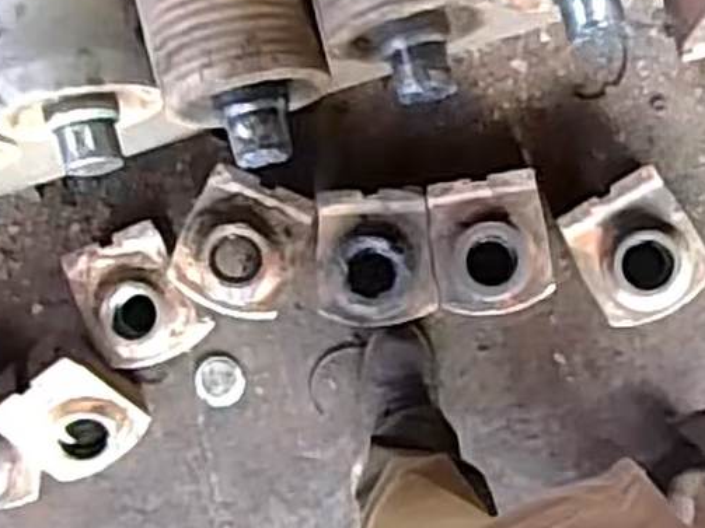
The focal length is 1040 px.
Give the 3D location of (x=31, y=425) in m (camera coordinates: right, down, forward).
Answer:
(-0.434, 0.221, 1.453)

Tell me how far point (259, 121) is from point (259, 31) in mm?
82

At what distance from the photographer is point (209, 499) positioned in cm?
152.4

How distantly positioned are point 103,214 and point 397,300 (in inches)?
18.30

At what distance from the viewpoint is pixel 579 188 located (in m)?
1.497

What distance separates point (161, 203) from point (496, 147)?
498 mm

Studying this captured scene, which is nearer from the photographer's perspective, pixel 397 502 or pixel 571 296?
pixel 397 502

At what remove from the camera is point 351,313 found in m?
1.437

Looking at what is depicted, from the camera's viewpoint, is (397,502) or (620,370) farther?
(620,370)

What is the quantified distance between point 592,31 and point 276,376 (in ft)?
2.510

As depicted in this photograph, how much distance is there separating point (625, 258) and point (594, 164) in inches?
6.91

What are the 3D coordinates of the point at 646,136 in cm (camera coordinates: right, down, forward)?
(42.0, -18.2, 146.1)

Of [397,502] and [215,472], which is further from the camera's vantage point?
[215,472]

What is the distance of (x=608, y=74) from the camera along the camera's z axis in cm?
146.2

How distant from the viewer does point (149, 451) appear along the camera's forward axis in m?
1.539

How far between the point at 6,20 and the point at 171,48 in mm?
151

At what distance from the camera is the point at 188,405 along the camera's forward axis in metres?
1.535

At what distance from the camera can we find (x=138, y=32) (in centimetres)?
99.6

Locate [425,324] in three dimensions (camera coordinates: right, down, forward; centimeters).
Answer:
(10.5, 8.7, 148.5)

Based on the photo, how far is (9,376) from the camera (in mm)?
1464

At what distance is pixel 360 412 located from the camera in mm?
1482
